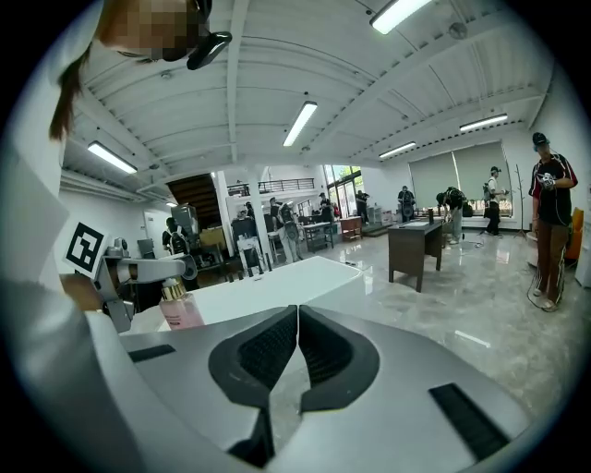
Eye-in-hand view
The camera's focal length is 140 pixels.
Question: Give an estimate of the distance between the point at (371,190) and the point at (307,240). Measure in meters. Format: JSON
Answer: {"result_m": 3.55}

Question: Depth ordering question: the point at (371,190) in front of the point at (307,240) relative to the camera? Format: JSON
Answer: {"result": false}

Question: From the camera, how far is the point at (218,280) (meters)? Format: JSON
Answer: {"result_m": 2.85}

